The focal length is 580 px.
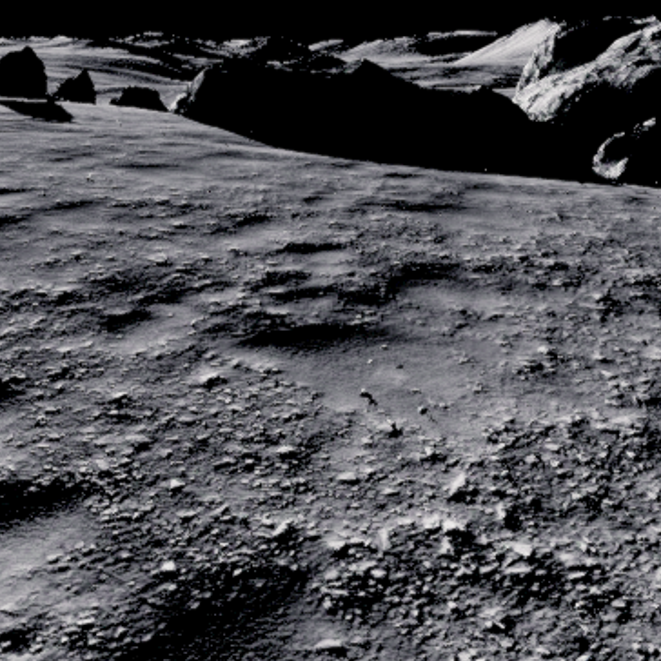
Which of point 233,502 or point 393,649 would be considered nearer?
point 393,649

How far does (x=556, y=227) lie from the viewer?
291 inches

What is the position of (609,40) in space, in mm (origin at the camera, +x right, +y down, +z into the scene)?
(14043, -14821, 34891)

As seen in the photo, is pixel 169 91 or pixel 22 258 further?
pixel 169 91

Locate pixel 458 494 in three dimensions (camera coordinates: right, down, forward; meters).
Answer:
(0.60, 0.80, 2.89)

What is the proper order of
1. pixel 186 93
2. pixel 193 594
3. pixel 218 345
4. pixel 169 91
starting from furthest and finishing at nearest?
pixel 169 91 > pixel 186 93 > pixel 218 345 > pixel 193 594

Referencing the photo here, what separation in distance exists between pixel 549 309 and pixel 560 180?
7.56 m

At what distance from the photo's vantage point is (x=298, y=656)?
1985 mm

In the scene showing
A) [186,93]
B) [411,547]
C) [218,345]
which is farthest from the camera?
[186,93]

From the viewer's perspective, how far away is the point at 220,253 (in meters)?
5.69

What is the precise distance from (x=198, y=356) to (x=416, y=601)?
7.14ft

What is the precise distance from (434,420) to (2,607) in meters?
2.42

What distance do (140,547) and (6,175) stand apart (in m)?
7.17

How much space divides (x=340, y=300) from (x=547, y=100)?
56.8 ft

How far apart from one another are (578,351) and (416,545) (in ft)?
7.96

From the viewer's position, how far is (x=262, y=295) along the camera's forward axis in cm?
487

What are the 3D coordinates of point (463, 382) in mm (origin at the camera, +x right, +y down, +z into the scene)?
(821, 345, 3881)

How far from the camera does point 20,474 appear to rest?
2612 mm

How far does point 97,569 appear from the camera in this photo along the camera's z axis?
2182 millimetres

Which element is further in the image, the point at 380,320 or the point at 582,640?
the point at 380,320

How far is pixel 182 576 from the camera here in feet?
7.27

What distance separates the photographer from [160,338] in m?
4.02

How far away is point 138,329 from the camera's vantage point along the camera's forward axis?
4.11 metres
